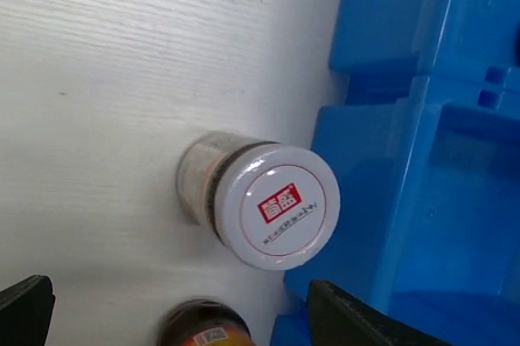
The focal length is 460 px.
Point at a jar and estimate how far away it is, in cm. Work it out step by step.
Pixel: (265, 196)
Edges: (243, 260), (268, 141)
Size in pixels = √((268 - 243)² + (260 - 141)²) = 122 px
Physical size ≈ 5.7 cm
Depth = focal length · physical size / size in pixels = 460 · 5.7 / 122 = 21.5 cm
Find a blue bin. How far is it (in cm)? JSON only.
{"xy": [429, 13], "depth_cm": 19.8}
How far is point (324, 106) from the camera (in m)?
0.301
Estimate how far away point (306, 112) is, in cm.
30.6
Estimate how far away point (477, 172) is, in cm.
35.0
